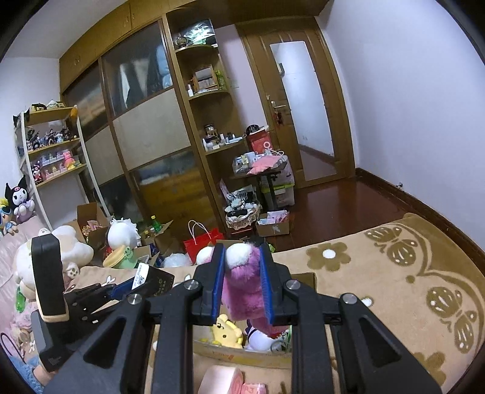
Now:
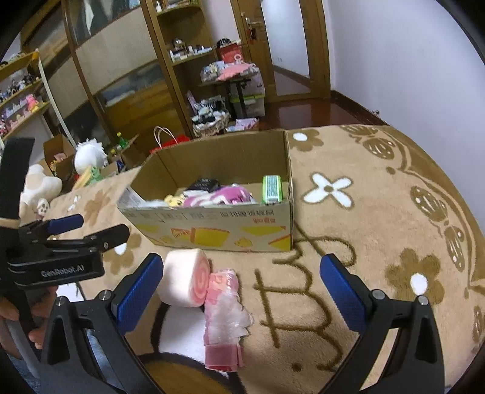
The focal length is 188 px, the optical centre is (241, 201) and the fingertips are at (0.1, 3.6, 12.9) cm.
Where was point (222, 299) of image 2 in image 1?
out of view
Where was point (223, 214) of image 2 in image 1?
[260, 353]
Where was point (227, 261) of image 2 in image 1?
[258, 374]
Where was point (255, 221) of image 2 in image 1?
[284, 358]
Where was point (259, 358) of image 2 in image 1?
out of view
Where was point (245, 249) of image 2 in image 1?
[274, 367]
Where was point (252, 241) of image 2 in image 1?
[280, 364]
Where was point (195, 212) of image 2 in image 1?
[236, 350]
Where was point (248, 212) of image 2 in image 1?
[280, 355]
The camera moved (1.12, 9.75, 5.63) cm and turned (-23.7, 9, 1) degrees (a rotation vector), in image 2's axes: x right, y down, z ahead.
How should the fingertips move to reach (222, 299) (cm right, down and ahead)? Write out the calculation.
Match in image 1: out of view, so can't triangulate
Depth by eye ≈ 19.7 cm
Right of the camera ≈ -2.3 cm
Down from the camera ≈ 11.5 cm
From the fingertips = (right, down, depth) - fingertips = (-2.3, 11.5, 19.7) - (0.1, 3.6, 12.9) = (-2.4, 7.9, 6.8) cm
Is that point where the fingertips would close? no
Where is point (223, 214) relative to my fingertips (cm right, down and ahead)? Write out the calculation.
Match in image 1: (260, 353)
Lens distortion: too large to triangulate
Depth by eye ≈ 19.8 cm
Right of the camera = (x - centre x) * depth / focal length = (223 - 241) * 19.8 / 188 = -1.9 cm
Down from the camera = (y - centre y) * depth / focal length = (214 - 201) * 19.8 / 188 = 1.4 cm
From the fingertips = (right, down, depth) - fingertips = (-1.9, 1.4, 19.8) - (0.1, 3.6, 12.9) = (-2.0, -2.2, 6.9) cm
Is that point where the fingertips would close? no
